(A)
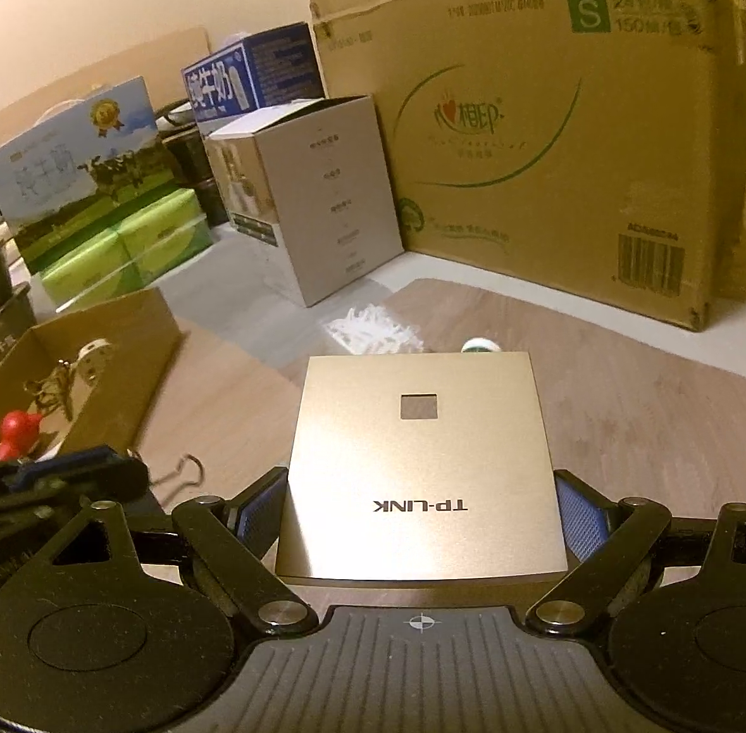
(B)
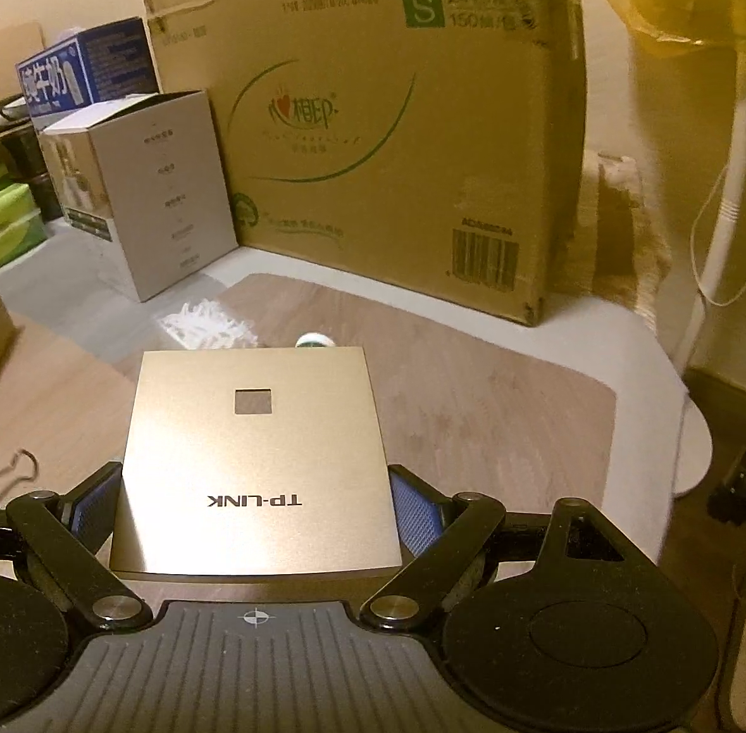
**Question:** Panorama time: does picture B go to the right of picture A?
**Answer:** yes

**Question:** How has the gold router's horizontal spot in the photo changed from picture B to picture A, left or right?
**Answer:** right

